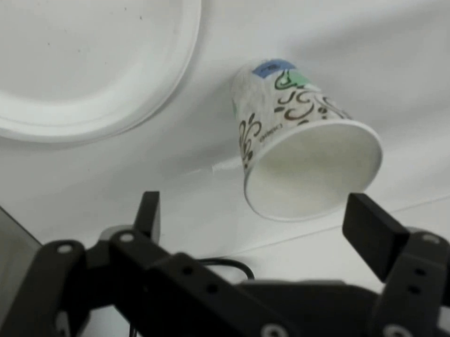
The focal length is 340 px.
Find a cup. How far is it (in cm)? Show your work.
Location: (310, 150)
Edges: (300, 72), (319, 215)
Size in the image = √((319 − 300)² + (215 − 72)²) = 144 px
Physical size ≈ 10.0 cm
Distance from the camera = focal length × physical size ÷ size in the image = 340 × 10.0 ÷ 144 = 23.6 cm
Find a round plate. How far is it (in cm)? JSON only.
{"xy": [45, 70], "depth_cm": 26.9}
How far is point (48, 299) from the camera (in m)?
0.086
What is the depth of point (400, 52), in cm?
29.1
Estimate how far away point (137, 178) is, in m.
0.361
